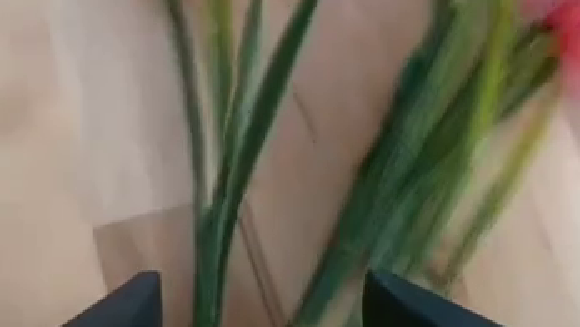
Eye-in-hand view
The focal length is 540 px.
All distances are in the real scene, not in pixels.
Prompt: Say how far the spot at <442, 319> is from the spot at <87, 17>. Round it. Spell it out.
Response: Twelve centimetres

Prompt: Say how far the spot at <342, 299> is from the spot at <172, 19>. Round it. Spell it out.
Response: Nine centimetres

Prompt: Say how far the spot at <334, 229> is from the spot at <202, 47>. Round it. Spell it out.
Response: Six centimetres

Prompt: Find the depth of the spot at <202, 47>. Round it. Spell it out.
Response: Fifteen centimetres

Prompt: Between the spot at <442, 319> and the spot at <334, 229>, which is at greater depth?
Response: The spot at <334, 229>

